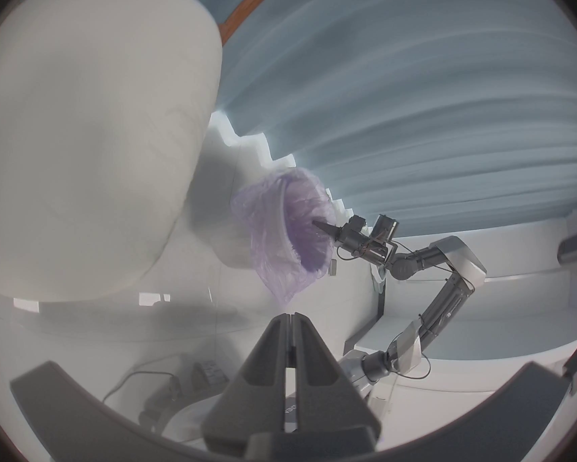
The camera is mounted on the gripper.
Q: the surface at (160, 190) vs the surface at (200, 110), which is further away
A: I'd go with the surface at (200, 110).
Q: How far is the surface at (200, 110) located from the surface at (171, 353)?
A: Close to 61.9 cm.
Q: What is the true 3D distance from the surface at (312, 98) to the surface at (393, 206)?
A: approx 105.3 cm
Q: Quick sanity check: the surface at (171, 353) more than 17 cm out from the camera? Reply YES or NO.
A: YES
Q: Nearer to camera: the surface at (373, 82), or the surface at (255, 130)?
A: The surface at (373, 82) sits closer.
